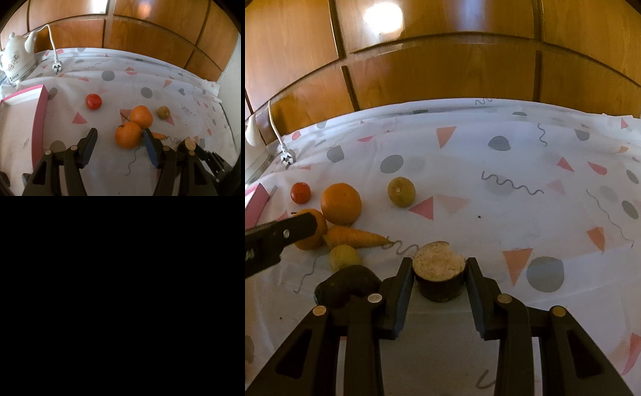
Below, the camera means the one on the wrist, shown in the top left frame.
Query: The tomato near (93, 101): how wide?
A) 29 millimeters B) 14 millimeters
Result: A) 29 millimeters
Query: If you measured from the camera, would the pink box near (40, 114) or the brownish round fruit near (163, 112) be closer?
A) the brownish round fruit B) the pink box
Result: B) the pink box
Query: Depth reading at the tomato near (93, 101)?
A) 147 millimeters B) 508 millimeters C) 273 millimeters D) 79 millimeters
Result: A) 147 millimeters
